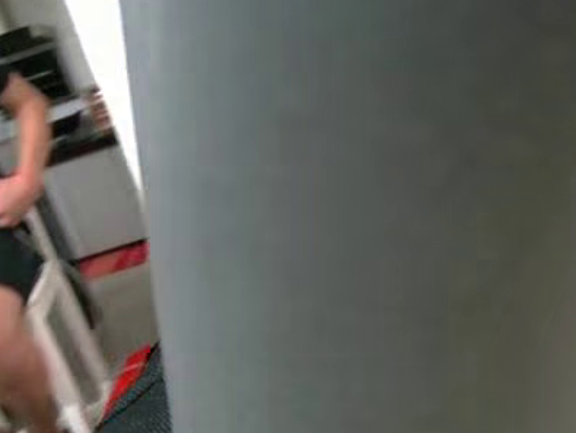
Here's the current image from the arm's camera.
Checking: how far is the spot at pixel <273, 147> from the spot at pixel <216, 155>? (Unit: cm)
0.5
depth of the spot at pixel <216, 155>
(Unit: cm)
4.5
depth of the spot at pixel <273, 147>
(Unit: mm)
42
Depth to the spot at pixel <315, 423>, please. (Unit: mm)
50
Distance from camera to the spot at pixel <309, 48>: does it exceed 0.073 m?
no
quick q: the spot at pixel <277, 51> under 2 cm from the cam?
no
